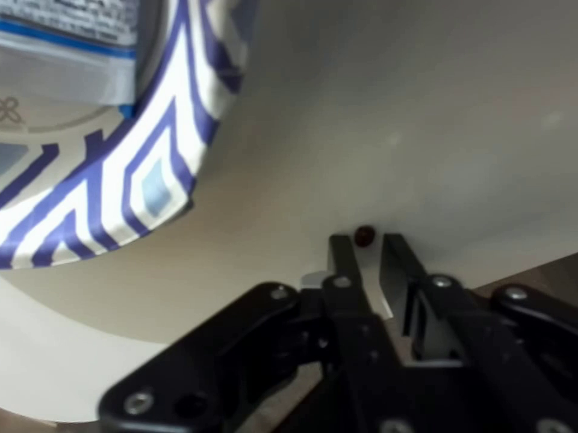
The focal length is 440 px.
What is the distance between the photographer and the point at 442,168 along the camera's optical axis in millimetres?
153

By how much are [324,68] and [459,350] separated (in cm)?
8.5

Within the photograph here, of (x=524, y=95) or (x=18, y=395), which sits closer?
(x=524, y=95)

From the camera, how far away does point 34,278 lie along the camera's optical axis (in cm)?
18.0

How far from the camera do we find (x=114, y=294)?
0.615 feet

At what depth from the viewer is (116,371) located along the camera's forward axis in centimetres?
22.3

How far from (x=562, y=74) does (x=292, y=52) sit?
8.1cm

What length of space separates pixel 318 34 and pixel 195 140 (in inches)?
1.98

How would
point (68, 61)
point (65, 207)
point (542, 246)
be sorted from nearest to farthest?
point (68, 61)
point (65, 207)
point (542, 246)

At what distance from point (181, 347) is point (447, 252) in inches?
4.71

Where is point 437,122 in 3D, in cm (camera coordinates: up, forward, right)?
(3.0, 14.3, 4.8)

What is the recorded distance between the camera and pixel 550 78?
0.134 metres

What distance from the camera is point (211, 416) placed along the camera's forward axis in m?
0.085

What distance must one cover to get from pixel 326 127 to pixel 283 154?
17mm

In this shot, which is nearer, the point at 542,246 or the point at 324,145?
the point at 324,145

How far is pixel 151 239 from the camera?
169 mm

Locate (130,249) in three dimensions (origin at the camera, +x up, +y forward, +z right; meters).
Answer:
(-0.013, 0.172, -0.062)

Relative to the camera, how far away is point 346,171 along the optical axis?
0.501 feet

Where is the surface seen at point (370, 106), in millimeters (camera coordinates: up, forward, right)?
(34, 139, 26)

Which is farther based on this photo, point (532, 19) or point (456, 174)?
point (456, 174)

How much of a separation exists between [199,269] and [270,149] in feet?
0.206

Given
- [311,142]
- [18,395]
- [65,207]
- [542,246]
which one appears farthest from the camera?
[18,395]

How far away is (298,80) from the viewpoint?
0.437 ft
